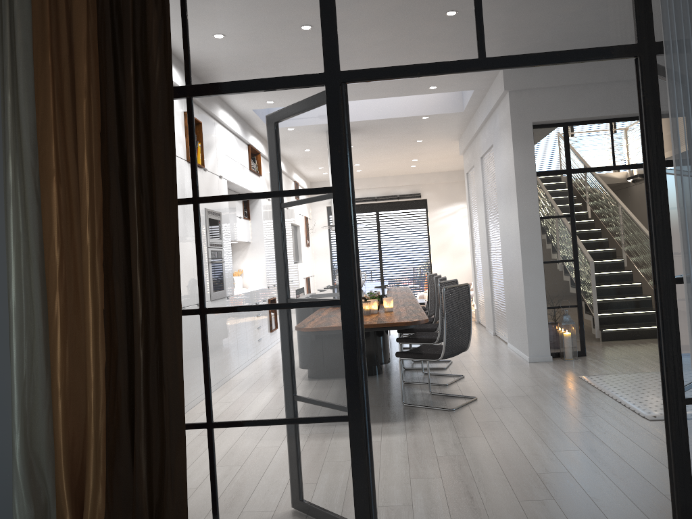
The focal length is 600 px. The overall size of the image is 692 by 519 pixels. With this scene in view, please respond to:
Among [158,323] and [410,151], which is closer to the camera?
[158,323]

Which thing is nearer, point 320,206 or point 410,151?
point 320,206

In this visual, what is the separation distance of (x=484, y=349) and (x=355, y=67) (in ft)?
19.0

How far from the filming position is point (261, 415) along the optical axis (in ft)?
8.96

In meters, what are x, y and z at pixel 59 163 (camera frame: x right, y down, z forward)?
(-1.21, -0.34, 2.53)

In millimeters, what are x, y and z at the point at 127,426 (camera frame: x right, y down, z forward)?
(-885, 738, 2426)

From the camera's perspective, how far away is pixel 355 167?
527 inches

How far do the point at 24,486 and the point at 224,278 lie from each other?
1165 millimetres

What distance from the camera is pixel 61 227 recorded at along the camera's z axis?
2.51 m

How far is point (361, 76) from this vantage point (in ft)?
8.93

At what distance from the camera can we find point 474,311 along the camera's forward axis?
12.9m

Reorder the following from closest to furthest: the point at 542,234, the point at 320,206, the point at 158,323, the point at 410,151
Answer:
the point at 158,323, the point at 320,206, the point at 542,234, the point at 410,151

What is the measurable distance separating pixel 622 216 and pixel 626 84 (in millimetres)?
3069

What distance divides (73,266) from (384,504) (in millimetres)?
1947

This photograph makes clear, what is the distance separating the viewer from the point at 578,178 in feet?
36.6

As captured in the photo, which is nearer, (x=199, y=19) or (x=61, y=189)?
(x=61, y=189)

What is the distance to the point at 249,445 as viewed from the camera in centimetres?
274

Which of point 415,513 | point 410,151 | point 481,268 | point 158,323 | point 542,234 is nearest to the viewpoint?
point 158,323

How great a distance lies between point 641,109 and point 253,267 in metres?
1.87

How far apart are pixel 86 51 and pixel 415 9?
1444mm

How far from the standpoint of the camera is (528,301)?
6740 mm

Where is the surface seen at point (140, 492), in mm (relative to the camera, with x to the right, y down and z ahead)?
(-810, 980, 2357)

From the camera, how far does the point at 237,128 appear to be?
2.77 metres
